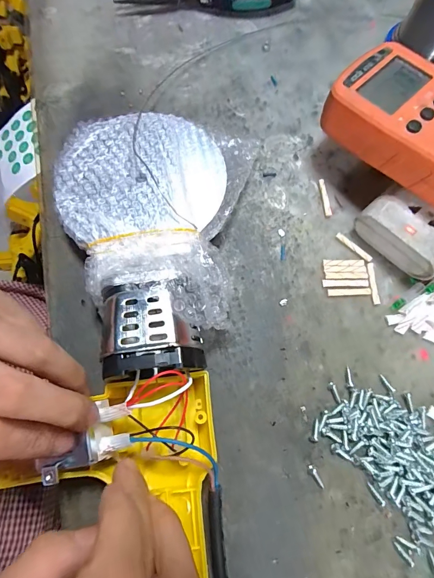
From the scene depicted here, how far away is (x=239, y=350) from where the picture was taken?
223 mm

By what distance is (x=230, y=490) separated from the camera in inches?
7.87

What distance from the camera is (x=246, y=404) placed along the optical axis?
21.4cm

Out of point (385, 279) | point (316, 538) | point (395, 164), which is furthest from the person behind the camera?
point (385, 279)

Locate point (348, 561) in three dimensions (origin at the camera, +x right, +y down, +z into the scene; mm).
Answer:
(77, 160, 193)

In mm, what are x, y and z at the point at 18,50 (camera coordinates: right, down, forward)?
(-636, -759, 1062)

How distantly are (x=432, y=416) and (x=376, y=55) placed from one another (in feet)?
0.80

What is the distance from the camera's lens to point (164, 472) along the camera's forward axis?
0.618 feet

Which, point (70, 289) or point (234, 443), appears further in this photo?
point (70, 289)

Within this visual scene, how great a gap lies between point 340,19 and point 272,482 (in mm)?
390

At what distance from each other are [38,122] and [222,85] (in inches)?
6.05

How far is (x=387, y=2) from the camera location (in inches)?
12.62

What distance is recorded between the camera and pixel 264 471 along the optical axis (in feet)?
0.67

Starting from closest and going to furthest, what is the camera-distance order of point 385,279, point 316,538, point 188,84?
point 316,538
point 385,279
point 188,84

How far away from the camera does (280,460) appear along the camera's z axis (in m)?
0.20

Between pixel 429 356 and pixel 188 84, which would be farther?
pixel 188 84

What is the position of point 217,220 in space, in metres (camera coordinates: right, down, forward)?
(0.000, -0.045, 0.221)

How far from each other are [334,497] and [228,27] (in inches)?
14.85

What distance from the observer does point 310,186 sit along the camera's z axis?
262 mm

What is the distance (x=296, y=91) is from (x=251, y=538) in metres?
0.33

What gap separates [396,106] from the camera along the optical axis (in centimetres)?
21.5

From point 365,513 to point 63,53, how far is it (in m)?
0.41

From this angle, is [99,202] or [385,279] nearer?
[99,202]
